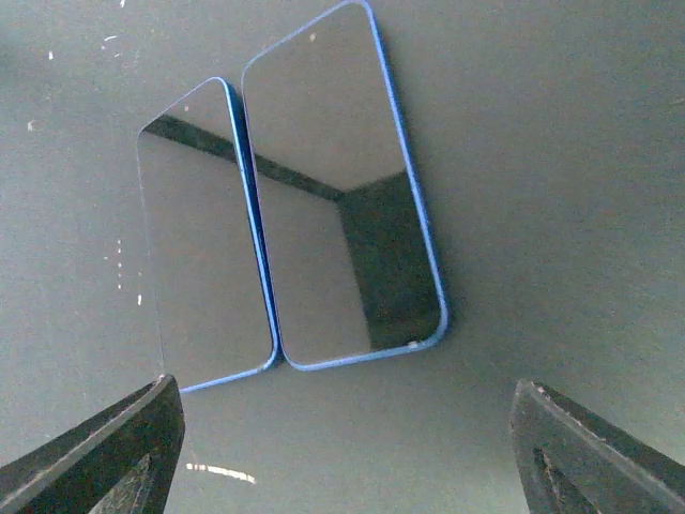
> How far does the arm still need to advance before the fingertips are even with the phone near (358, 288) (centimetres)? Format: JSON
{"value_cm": 7}
